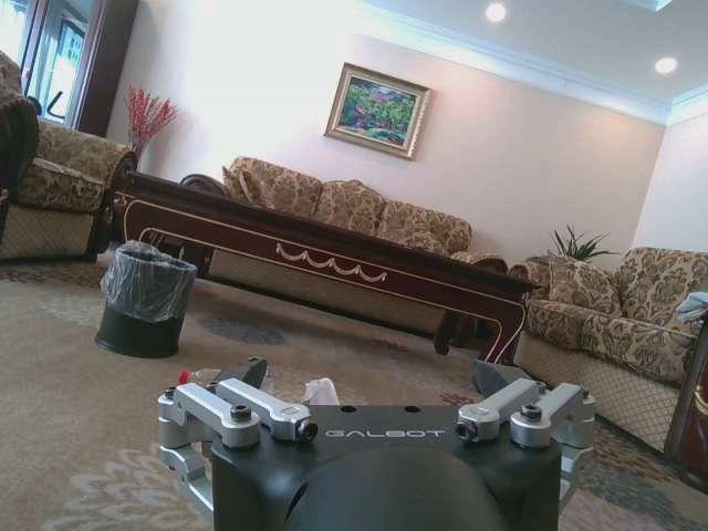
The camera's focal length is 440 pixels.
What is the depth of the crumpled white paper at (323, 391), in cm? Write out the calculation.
Actual span ≈ 8.8 cm
Edges: (304, 391), (336, 391)
Apparent span = 336 - 304 = 32 px
Depth = focal length × actual span / apparent span = 440 × 8.8 / 32 = 121.0 cm
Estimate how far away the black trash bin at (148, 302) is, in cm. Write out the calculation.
Actual span ≈ 22.5 cm
Edges: (102, 291), (186, 311)
Apparent span = √((186 - 102)² + (311 - 291)²) = 86 px
Depth = focal length × actual span / apparent span = 440 × 22.5 / 86 = 115.1 cm
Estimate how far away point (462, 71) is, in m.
3.758
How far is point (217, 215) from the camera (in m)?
1.682
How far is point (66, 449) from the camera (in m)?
0.679
